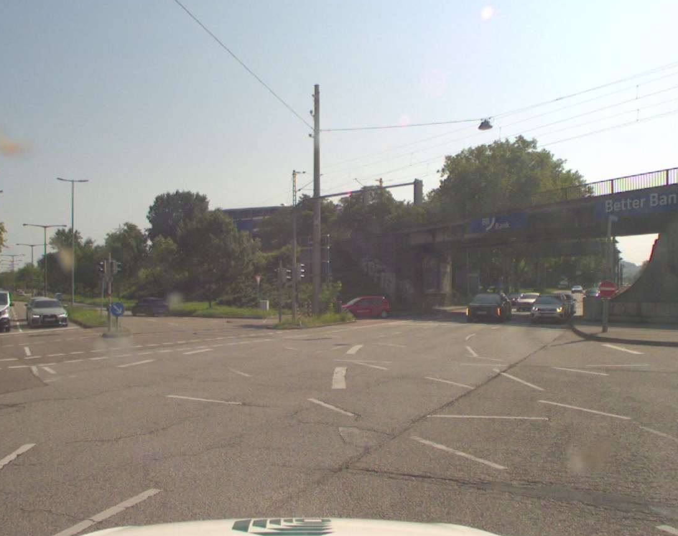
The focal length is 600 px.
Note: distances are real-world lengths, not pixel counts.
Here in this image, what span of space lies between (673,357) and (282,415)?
11980 mm

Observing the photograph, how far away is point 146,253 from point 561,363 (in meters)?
67.9

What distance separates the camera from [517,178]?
71.7m

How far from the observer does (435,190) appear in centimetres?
7666

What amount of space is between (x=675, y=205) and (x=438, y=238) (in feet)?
61.0

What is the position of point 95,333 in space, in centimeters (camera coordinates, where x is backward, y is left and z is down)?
(-2556, 1085, 288)

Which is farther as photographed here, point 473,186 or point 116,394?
point 473,186

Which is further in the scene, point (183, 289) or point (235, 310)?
point (183, 289)

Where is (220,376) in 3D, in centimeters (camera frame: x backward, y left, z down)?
(-1217, 249, 221)

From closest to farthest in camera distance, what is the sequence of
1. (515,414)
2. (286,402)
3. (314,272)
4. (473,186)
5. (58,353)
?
(515,414)
(286,402)
(58,353)
(314,272)
(473,186)

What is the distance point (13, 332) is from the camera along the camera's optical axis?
26510 millimetres

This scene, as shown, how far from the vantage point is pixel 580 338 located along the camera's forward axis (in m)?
22.5

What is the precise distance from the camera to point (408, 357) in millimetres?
16052

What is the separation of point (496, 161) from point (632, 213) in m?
40.5

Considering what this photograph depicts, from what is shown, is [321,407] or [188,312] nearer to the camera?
[321,407]

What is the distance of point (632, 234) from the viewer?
4213 centimetres

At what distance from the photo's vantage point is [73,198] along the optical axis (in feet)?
145

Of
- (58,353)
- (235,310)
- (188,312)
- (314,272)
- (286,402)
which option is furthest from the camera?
(188,312)

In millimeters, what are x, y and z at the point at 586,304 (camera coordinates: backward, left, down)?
(-30375, -11621, 1798)

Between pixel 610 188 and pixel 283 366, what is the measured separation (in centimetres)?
2597

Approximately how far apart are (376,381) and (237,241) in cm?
4004

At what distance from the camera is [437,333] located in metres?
25.1

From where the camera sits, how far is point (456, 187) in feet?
247
